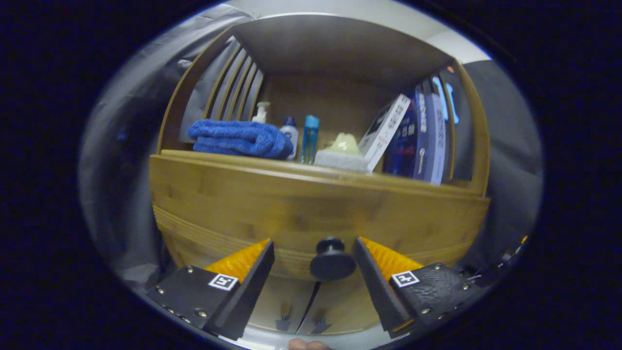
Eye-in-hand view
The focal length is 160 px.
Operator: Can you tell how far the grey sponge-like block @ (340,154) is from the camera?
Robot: I'd estimate 19 centimetres.
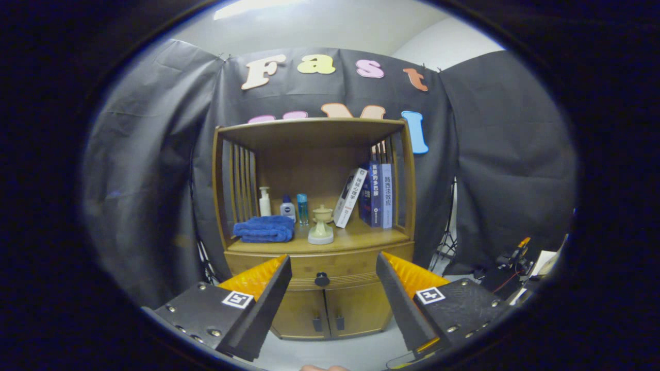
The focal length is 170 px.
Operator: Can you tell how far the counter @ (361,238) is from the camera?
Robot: I'd estimate 49 centimetres.
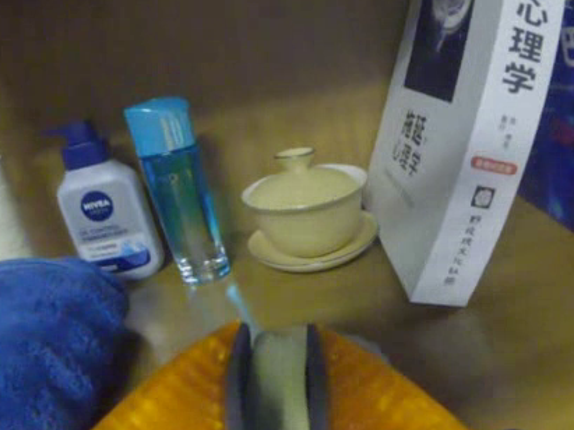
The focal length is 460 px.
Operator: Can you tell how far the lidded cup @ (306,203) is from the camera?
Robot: I'd estimate 25 centimetres.
